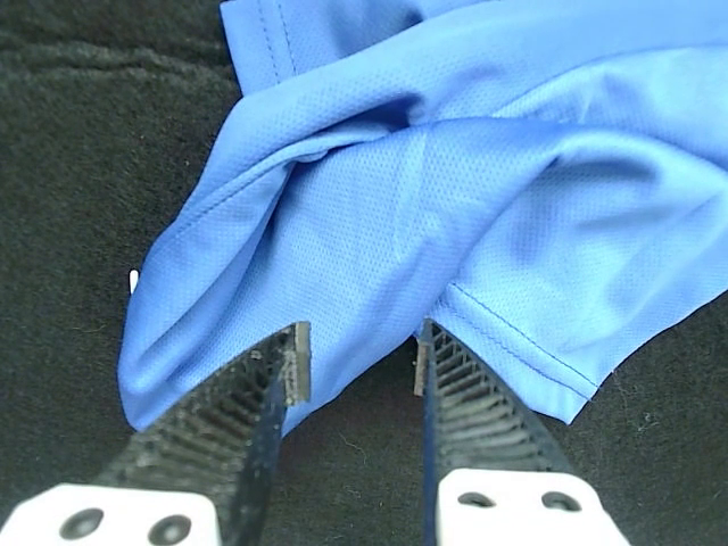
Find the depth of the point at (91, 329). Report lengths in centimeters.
21.1 centimeters
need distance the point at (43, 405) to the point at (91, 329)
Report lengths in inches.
1.6 inches
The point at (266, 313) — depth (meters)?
0.164 meters
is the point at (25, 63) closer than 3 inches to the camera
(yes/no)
no
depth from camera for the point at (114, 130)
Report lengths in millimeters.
200 millimeters
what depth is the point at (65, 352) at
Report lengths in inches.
8.4 inches
